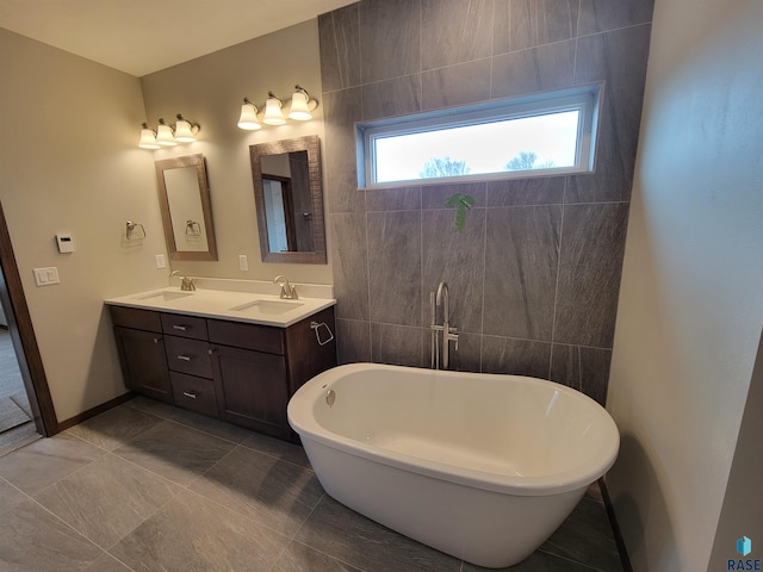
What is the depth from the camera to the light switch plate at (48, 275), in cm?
209.8
